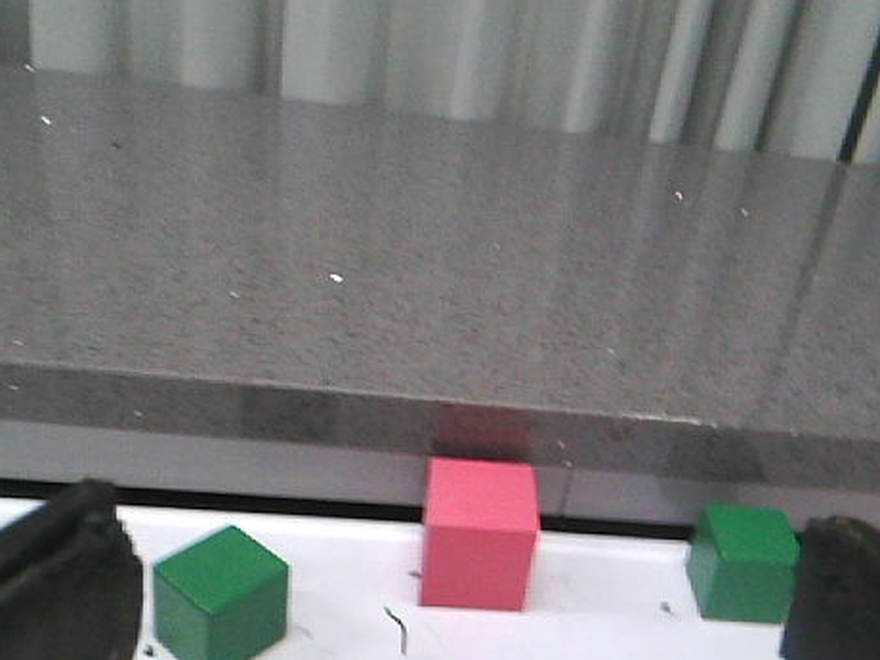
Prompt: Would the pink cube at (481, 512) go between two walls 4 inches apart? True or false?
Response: true

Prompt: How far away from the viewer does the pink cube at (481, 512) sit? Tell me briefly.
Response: Estimated at 19.6 inches.

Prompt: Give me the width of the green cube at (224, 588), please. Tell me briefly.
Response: Approximately 2.9 inches.

